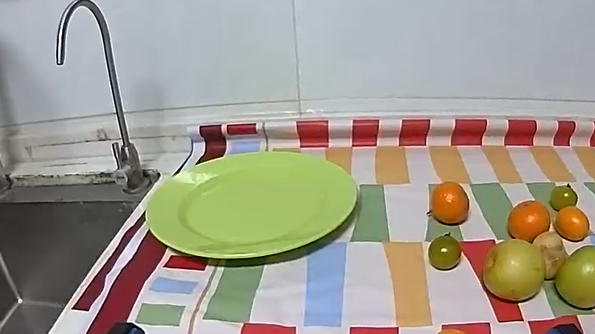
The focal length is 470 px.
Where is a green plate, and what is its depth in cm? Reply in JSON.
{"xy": [241, 206], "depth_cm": 49.5}
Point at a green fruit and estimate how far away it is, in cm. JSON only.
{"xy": [586, 279], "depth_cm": 32.3}
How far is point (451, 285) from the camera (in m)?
0.377
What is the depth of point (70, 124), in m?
0.648
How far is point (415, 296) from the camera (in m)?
0.367
